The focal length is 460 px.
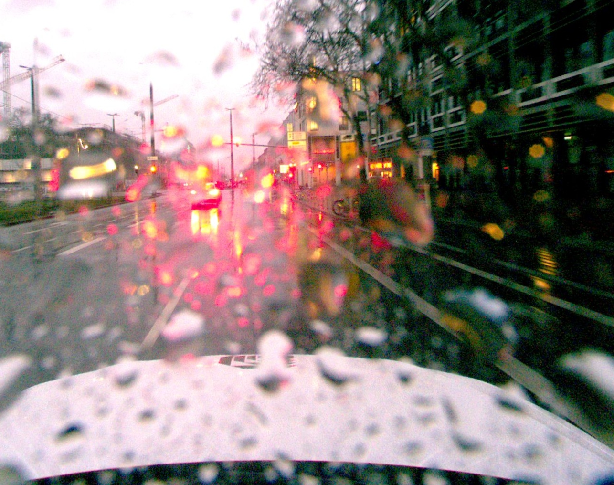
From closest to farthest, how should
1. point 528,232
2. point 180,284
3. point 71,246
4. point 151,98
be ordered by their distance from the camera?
point 180,284 → point 71,246 → point 528,232 → point 151,98

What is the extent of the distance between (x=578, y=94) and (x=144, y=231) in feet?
135

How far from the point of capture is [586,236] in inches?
452

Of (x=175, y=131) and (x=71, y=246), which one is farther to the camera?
(x=175, y=131)

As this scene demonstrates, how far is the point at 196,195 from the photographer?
28.3 m

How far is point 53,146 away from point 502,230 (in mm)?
22140

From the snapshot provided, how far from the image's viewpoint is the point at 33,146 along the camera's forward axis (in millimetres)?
18958

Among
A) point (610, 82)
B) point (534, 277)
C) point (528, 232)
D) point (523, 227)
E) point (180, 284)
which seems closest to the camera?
point (180, 284)

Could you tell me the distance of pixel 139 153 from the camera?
47.8 m

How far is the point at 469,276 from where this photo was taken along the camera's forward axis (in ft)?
26.1

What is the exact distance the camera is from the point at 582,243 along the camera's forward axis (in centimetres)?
1051

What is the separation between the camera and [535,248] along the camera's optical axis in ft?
34.7

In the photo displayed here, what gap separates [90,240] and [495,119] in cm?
2146

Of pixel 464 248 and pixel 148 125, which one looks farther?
pixel 148 125

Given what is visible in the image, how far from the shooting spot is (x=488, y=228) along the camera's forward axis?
14.0 m

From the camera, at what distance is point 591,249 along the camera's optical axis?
998 cm

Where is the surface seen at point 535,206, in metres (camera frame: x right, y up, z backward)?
(6.60, 1.12, -14.63)

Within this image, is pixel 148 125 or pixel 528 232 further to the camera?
pixel 148 125

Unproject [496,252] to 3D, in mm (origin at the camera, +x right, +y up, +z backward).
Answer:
(3618, -139, -9759)

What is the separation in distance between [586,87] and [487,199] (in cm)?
554

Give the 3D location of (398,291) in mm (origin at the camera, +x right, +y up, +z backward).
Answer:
(1182, -638, -6702)

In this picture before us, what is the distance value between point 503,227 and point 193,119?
41.4 m

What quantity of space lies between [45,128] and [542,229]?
23200 millimetres
